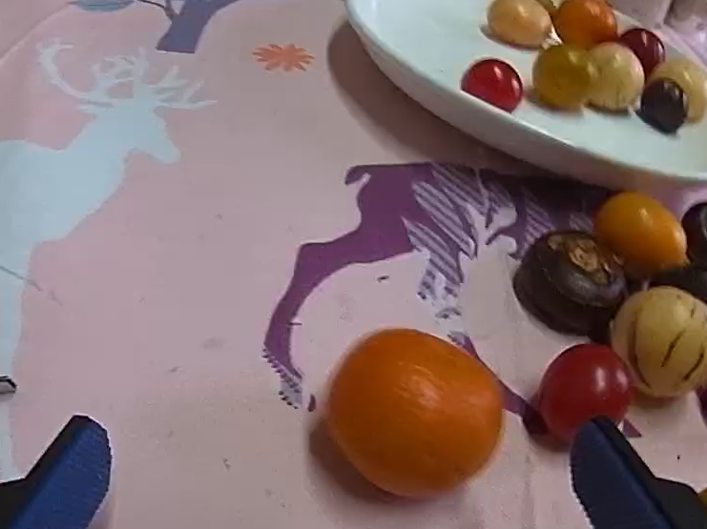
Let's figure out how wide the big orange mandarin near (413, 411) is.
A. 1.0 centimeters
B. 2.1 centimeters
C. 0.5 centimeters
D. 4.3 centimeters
D.
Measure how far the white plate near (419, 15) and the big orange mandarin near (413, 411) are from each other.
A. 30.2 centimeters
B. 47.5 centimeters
A.
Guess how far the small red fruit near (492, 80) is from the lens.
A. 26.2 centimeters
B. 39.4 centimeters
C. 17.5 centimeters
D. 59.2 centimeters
A.
